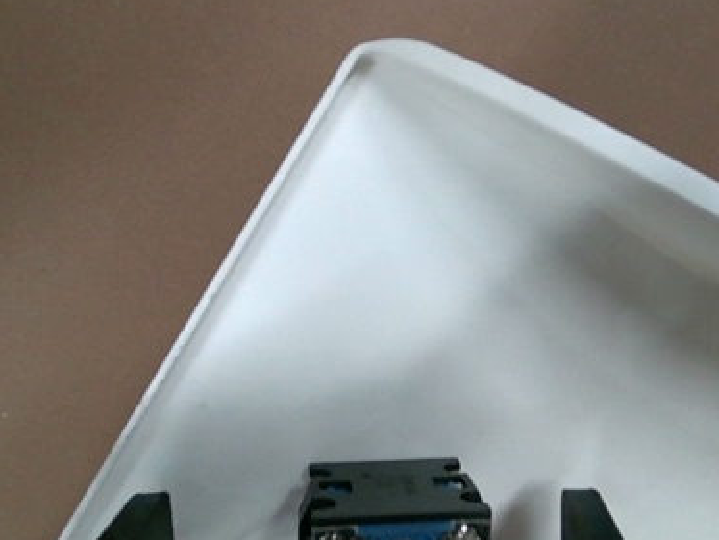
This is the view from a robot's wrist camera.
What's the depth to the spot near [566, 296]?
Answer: 15.3 cm or so.
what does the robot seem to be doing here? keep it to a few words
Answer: hovering over an empty white tray
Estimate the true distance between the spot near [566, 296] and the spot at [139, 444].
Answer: About 9.1 cm apart.
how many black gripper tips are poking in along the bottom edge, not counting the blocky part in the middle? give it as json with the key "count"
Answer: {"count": 2}
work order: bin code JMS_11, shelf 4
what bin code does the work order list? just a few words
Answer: bin code JMS_11
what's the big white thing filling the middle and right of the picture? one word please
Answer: tray
